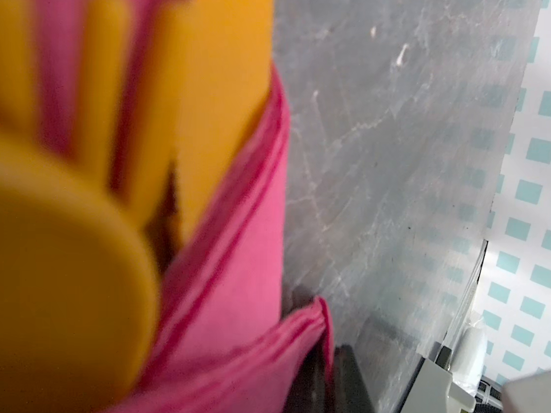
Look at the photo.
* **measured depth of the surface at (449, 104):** 13.9 cm
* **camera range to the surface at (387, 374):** 18.3 cm
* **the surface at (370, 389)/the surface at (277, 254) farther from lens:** the surface at (370, 389)
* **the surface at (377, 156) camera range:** 9.8 cm
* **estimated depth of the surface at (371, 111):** 8.6 cm
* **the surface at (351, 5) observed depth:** 6.6 cm
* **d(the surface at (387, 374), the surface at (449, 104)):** 13.9 cm
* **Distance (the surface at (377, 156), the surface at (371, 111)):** 1.6 cm
